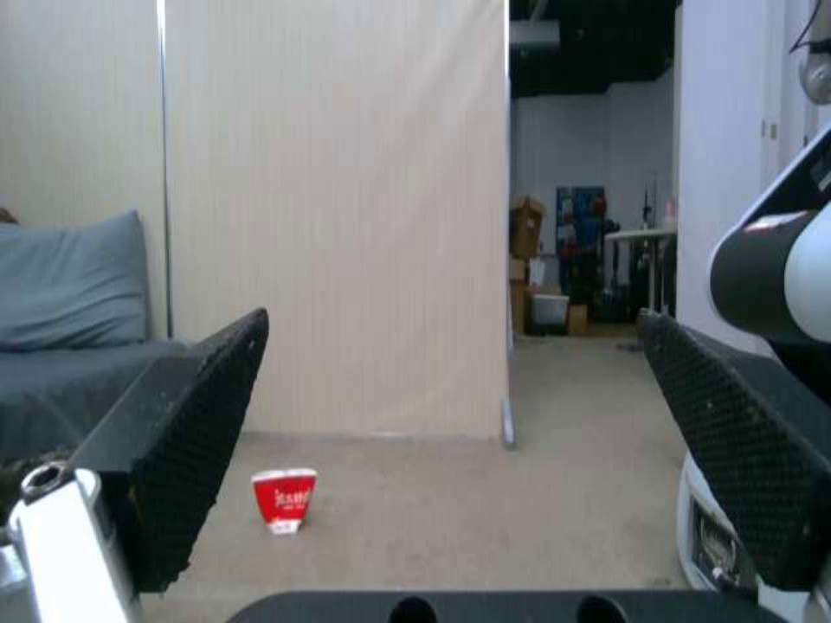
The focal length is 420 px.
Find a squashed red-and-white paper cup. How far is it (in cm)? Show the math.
Location: (281, 490)
Edge pixels: (257, 501), (309, 501)
Span in pixels = 309 - 257 = 52 px
Physical span ≈ 12.1 cm
Distance = focal length × physical span / span in pixels = 420 × 12.1 / 52 = 97.7 cm
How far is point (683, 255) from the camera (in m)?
1.943
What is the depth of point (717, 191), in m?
1.743
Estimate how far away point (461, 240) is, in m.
1.616
